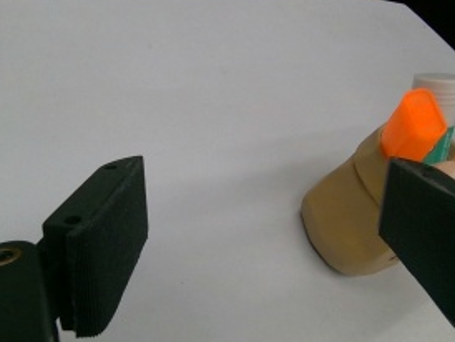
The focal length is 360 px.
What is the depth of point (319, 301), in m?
0.216
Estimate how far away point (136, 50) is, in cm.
29.0
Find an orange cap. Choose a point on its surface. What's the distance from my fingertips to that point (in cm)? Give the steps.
Where the fingertips would meet: pixel (273, 184), depth ≈ 11.2 cm
Orange cap: pixel (415, 127), depth ≈ 15.6 cm
Forward = object depth − fingertip depth = 15.6 − 11.2 = 4.4 cm
Right of the fingertips ≈ 6.6 cm
Down from the fingertips ≈ -2.4 cm
Total distance = √(forward² + right² + down²) = √(4.4² + 6.6² + (-2.4)²) = 8.3 cm
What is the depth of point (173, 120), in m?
0.260
